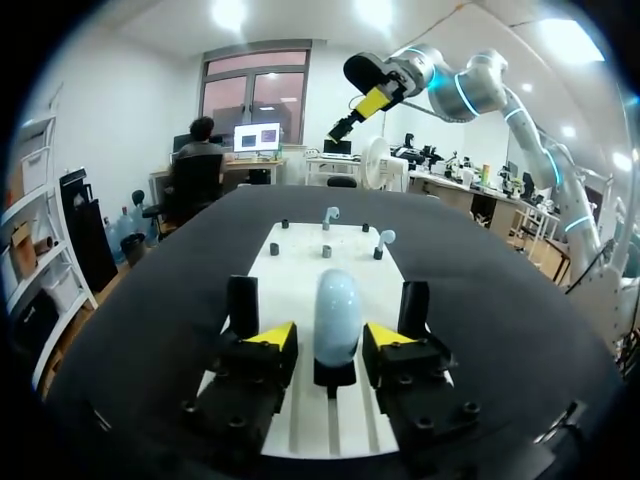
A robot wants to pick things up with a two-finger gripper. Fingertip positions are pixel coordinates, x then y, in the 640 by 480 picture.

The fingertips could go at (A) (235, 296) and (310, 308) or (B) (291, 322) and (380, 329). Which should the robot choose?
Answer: B

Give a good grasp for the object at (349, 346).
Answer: [[293, 337], [377, 339]]

